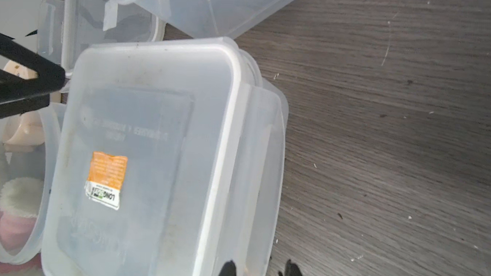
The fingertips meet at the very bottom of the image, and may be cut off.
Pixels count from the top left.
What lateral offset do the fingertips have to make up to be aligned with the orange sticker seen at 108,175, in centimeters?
11.0 centimeters left
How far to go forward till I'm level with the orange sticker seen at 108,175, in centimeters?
7.2 centimeters
